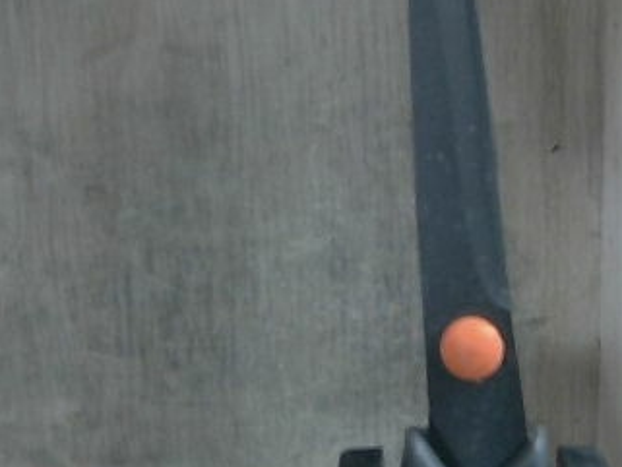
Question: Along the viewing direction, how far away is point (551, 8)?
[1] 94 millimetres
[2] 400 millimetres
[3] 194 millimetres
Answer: [3]

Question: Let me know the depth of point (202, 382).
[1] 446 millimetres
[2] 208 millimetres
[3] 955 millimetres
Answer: [2]

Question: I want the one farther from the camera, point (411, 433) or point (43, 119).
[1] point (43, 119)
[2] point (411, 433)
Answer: [1]

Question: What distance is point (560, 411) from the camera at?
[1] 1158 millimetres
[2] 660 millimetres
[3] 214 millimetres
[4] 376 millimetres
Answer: [3]

